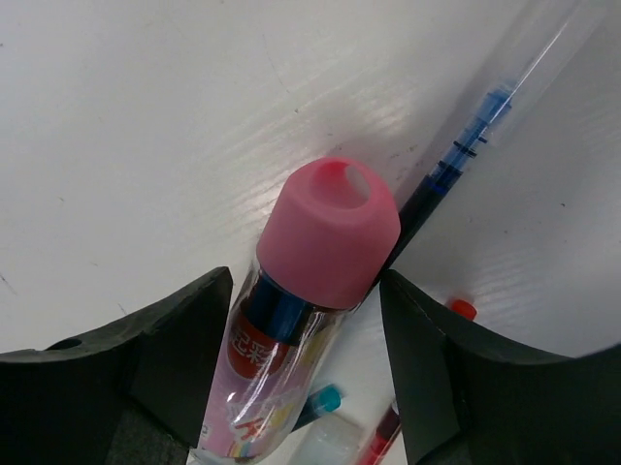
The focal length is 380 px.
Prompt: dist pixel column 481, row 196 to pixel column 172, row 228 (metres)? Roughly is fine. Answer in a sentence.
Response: Pixel column 481, row 196 and pixel column 172, row 228 are 0.13 metres apart.

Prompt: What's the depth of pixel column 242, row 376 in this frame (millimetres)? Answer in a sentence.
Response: Relative to the camera, pixel column 242, row 376 sits at a depth of 133 millimetres.

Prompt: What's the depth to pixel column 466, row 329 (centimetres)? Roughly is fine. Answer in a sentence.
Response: The z-distance from the camera to pixel column 466, row 329 is 9 centimetres.

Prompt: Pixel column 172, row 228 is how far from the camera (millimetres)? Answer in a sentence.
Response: The distance between the lens and pixel column 172, row 228 is 178 millimetres.

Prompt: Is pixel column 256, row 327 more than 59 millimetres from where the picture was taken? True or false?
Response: True.

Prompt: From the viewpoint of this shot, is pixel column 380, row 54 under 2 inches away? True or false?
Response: False.

